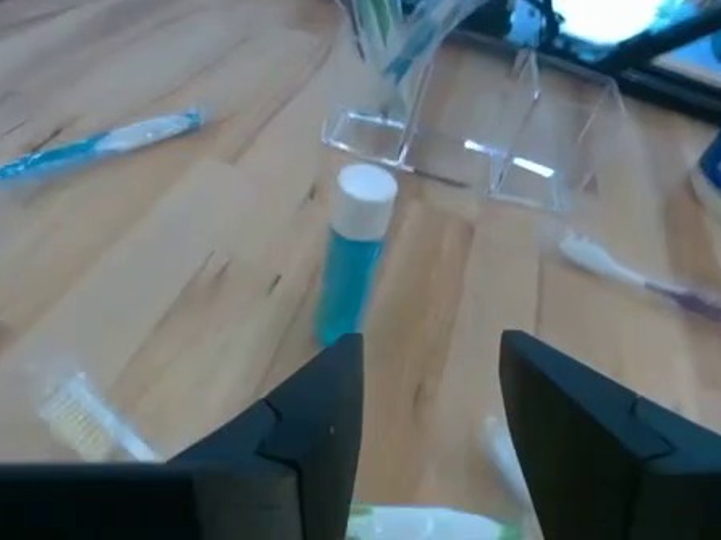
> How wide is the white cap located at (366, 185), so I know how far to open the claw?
around 2 cm
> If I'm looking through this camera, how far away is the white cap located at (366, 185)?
around 19 cm
